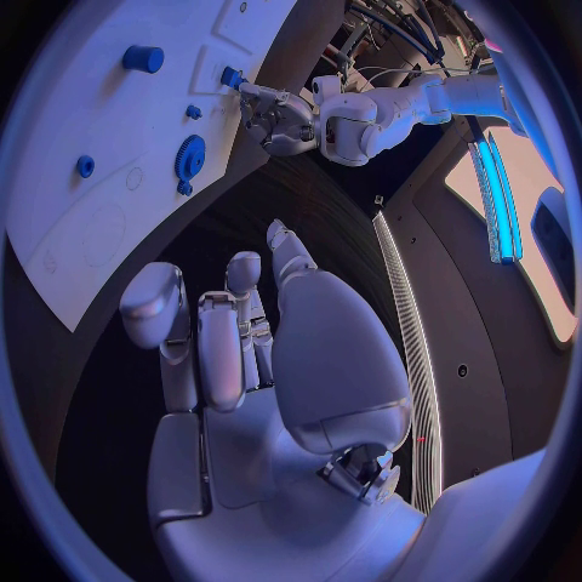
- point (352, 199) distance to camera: 261 cm
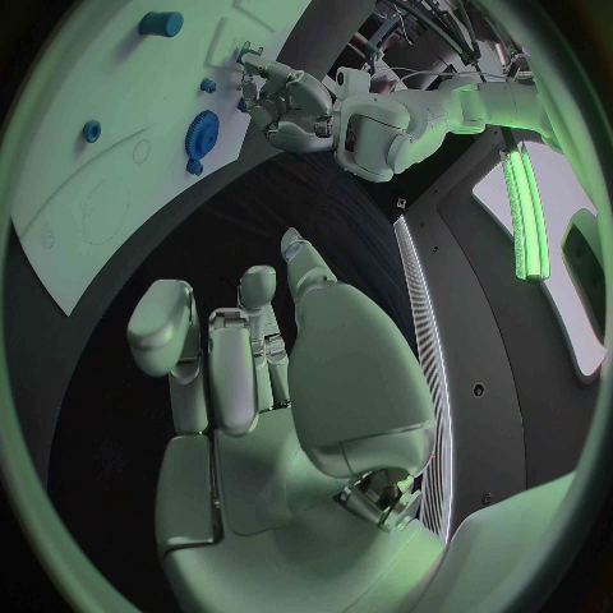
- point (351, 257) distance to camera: 130 cm
